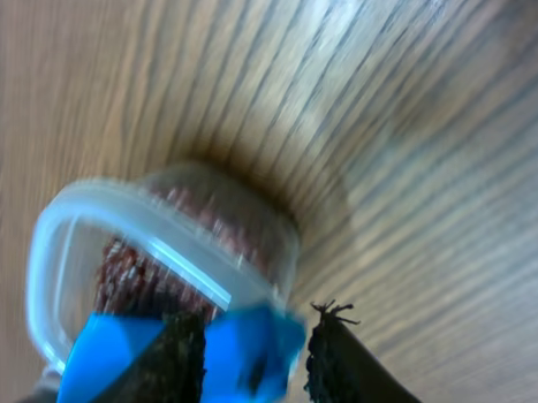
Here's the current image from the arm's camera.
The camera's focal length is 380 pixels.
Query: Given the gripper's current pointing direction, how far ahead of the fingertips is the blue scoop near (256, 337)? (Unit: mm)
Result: 8 mm
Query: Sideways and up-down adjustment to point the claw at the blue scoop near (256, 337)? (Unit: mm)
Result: Left: 2 mm; down: 10 mm
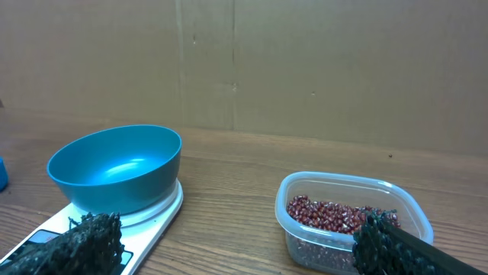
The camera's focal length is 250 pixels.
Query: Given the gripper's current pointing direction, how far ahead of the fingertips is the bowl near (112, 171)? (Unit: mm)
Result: 262 mm
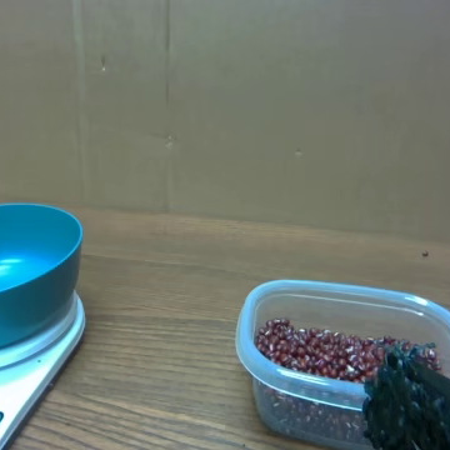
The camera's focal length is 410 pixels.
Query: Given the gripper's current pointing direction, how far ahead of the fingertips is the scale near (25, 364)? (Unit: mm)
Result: 173 mm
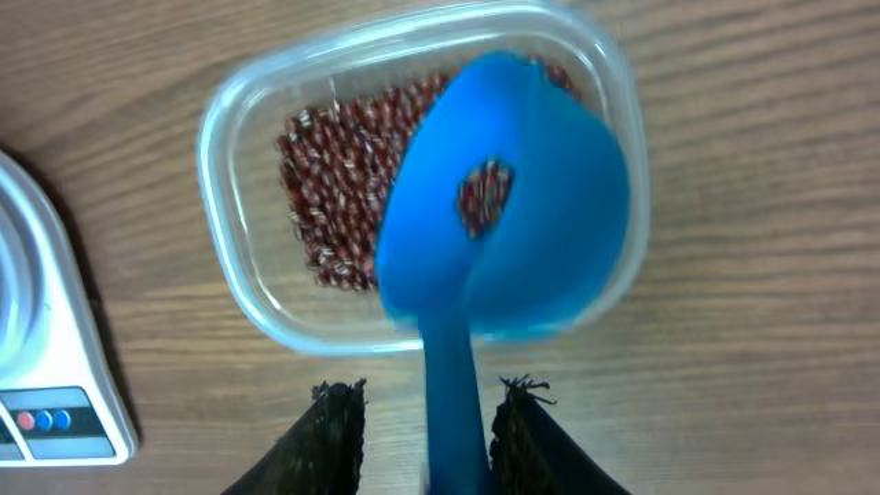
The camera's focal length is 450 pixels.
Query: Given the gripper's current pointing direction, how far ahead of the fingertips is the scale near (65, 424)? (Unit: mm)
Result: 135 mm
